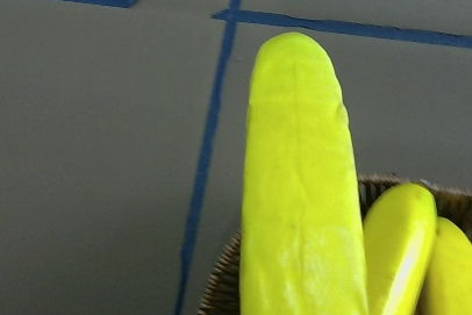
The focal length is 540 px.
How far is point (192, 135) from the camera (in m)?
0.431
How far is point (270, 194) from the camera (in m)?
0.131
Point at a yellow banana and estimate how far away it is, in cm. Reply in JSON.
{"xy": [304, 298], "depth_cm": 11.4}
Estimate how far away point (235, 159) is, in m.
0.419
